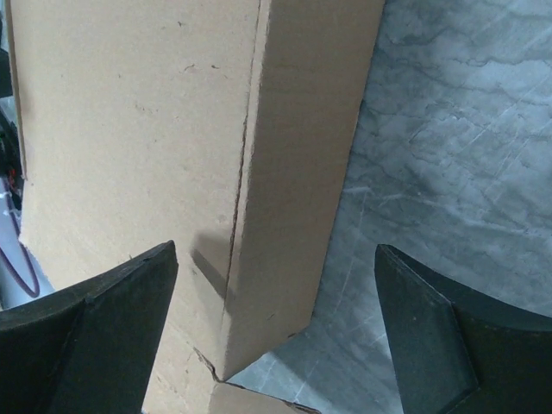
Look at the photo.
Q: how much do we shift the wrist sideways to center the fingers on the cardboard at (188,98)
[inches]
A: left 1.3 inches
Q: After going 0.9 inches forward, am I still short of the cardboard at (188,98)? (yes/no)
A: yes
